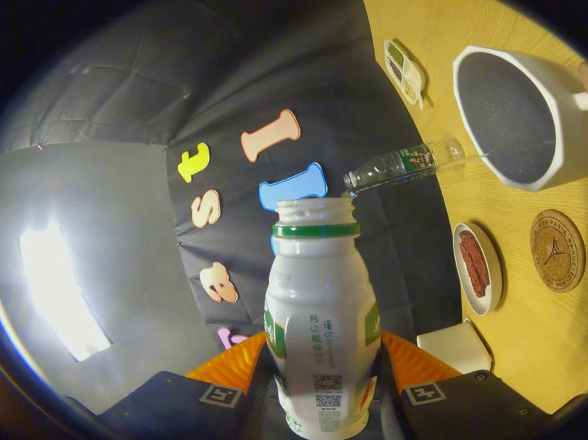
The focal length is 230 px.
The depth of the small packet near (x=404, y=71) minus the depth of the white bottle near (x=321, y=315) comes out to 27.3 cm.
The segment joining the spot at (x=256, y=150) and the small packet near (x=404, y=71) has a length of 62.9 cm.
When the small white block near (x=454, y=345) and the spot at (x=256, y=150) are compared by distance to the camera, the closer is the small white block near (x=454, y=345).
The distance separating the spot at (x=287, y=287) and the white bottle near (x=321, y=315) is roughly 1.9 cm.
In this photo, of the spot at (x=432, y=231) and the spot at (x=513, y=225), the one closer to the camera is the spot at (x=513, y=225).
By my estimate, the spot at (x=287, y=287) is 9.1 cm from the camera.
By my estimate, the spot at (x=260, y=170) is 86.3 cm from the camera.
